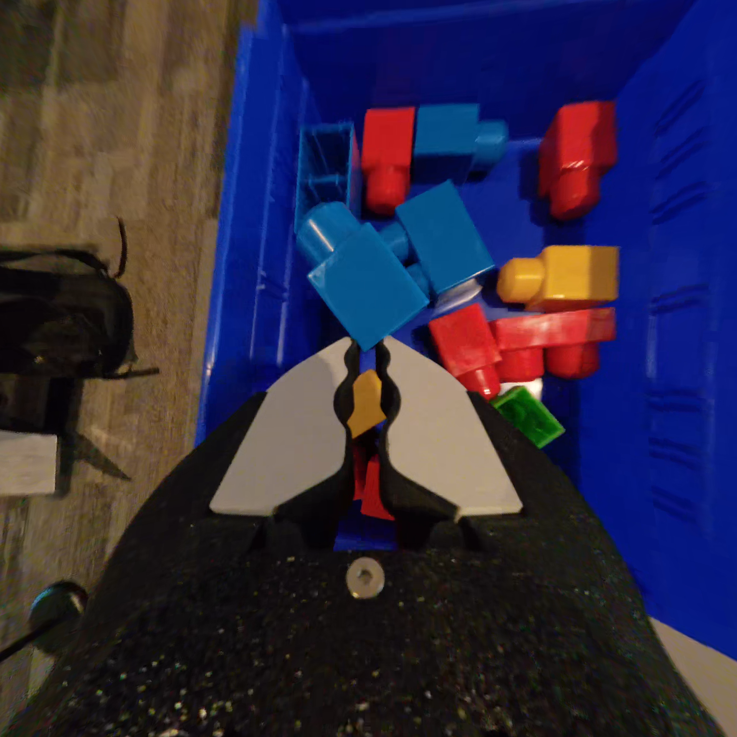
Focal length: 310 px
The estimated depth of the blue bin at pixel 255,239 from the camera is 6.1 inches.
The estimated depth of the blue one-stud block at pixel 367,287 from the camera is 4.7 inches.
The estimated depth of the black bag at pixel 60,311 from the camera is 40.2 inches.
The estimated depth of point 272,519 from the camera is 2.5 inches.
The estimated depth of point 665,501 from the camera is 5.7 inches.
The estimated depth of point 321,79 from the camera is 7.4 inches.
